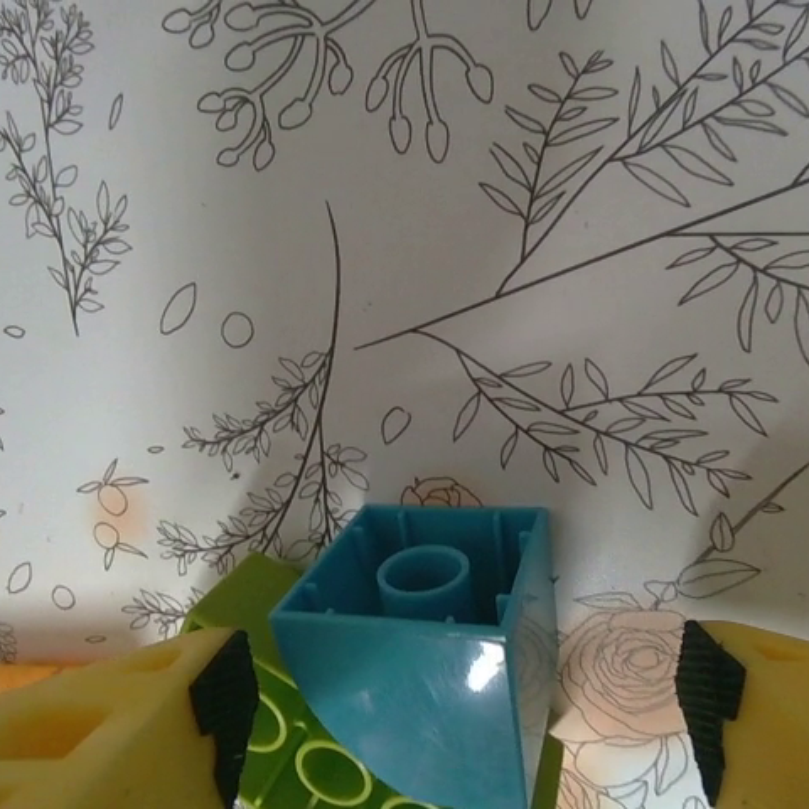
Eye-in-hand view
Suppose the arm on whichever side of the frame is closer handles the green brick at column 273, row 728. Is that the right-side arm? No
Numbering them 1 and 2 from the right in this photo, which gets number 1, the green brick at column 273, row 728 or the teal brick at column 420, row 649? The teal brick
